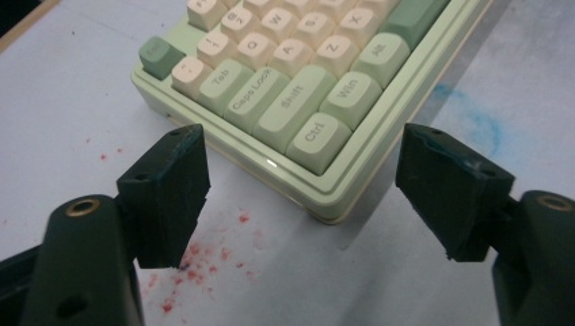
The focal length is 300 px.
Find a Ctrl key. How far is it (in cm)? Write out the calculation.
Position in the image: (320, 139)
Edges: (302, 165), (335, 118)
Size in pixels = sqrt((335 - 302)^2 + (165 - 118)^2) = 57 px
Actual size ≈ 2.2 cm
Distance from the camera = focal length * actual size / size in pixels = 300 * 2.2 / 57 = 11.6 cm
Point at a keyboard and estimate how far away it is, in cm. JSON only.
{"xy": [303, 78], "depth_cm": 12.8}
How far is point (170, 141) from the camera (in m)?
0.092
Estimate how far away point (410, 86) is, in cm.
12.3
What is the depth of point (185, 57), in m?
0.147
